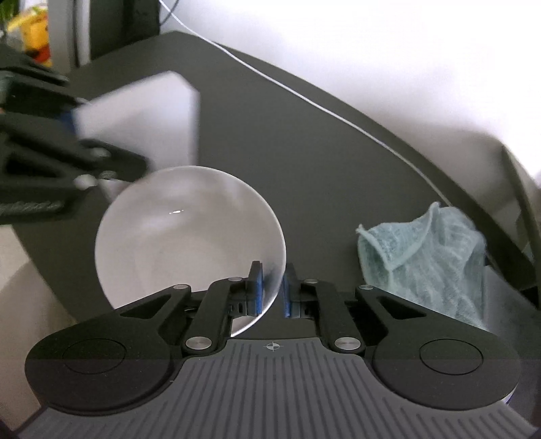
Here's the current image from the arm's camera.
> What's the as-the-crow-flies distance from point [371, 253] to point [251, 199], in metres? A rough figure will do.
Approximately 0.14 m
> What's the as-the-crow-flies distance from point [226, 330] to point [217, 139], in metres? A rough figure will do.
Approximately 0.24 m
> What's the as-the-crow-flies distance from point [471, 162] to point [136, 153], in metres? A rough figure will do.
Approximately 0.51 m
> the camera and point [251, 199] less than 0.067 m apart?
No
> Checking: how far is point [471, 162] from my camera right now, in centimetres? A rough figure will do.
Approximately 36 cm
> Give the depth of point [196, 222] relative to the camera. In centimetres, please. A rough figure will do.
Approximately 16 cm
